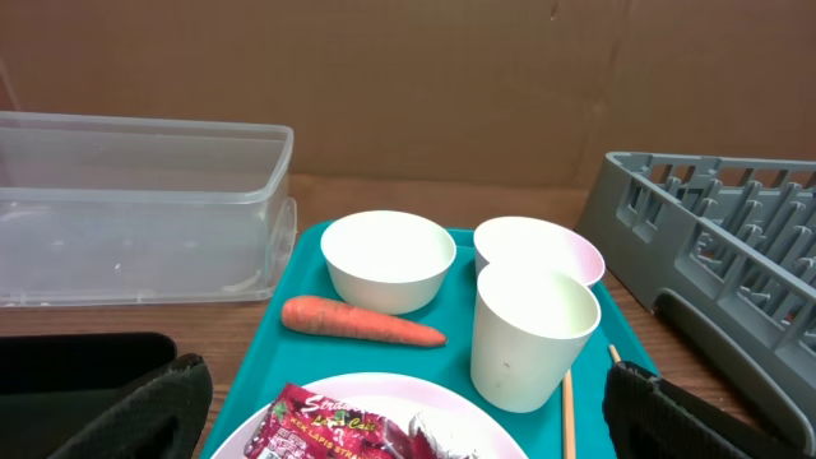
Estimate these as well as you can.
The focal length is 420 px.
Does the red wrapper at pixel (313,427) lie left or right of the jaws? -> Left
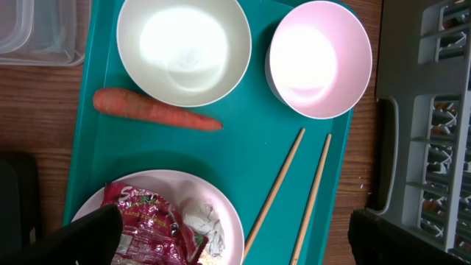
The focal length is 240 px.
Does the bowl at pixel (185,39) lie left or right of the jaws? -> Left
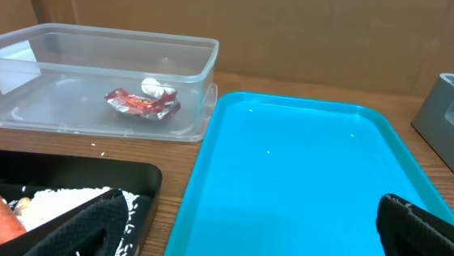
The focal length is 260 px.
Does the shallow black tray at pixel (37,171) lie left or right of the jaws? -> Left
